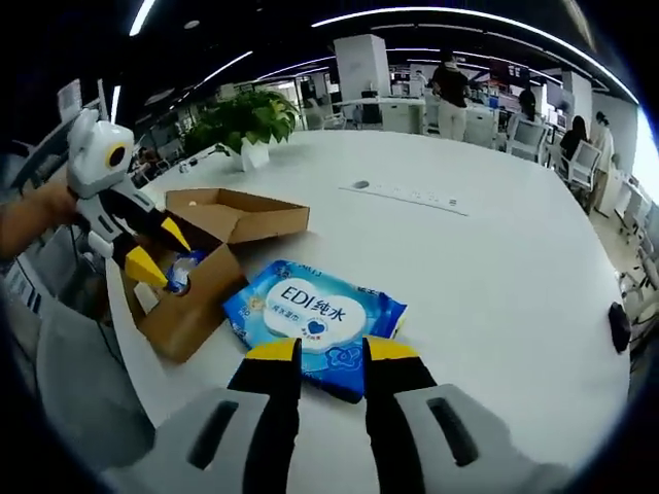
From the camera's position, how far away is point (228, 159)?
3.173 feet

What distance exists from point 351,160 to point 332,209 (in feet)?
0.956

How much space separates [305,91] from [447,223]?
660.7cm

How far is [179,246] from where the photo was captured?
0.201 m

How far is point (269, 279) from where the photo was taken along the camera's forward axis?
0.253m

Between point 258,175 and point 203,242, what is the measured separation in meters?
0.433

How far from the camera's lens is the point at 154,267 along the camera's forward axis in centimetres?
15.4

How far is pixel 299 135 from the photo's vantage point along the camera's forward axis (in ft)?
3.467

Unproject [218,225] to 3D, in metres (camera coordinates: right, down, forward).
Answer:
(-0.170, -0.026, 0.299)

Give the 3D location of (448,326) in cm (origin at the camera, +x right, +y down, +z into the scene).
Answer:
(13.5, 9.6, 20.9)

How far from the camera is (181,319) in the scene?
197mm

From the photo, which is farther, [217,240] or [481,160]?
[481,160]

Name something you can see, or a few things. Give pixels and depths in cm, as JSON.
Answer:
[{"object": "open cardboard shoe box", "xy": [210, 257], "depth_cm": 22.2}, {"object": "white table", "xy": [494, 268], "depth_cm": 25.4}]

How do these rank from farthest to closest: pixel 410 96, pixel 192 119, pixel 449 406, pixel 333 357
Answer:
pixel 192 119 > pixel 410 96 > pixel 333 357 > pixel 449 406

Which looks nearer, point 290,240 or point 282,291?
point 282,291

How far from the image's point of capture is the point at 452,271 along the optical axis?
26.7 cm

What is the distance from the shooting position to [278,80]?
5.042 m

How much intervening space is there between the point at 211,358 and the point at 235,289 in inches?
3.89
